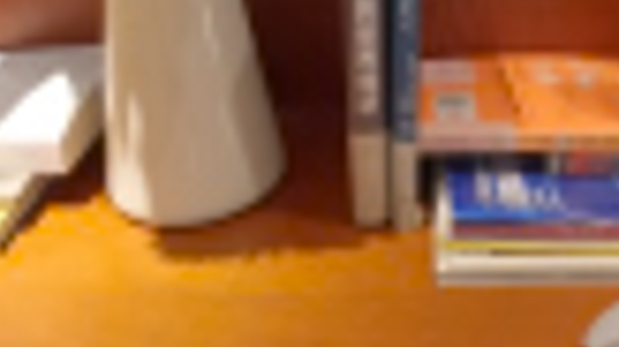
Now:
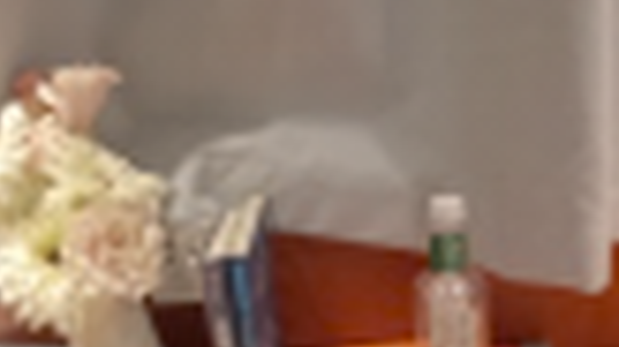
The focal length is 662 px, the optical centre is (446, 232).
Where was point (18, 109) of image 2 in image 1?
out of view
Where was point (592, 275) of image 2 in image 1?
out of view
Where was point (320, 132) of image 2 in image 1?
out of view
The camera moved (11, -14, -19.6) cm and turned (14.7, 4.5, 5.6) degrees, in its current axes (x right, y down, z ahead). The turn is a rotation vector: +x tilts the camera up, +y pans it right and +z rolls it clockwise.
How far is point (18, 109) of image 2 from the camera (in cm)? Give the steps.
Same point in image 1: out of view, so can't triangulate
Depth by eye ≈ 47.7 cm
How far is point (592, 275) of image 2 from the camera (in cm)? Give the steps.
Same point in image 1: out of view, so can't triangulate
Depth by eye ≈ 60.0 cm
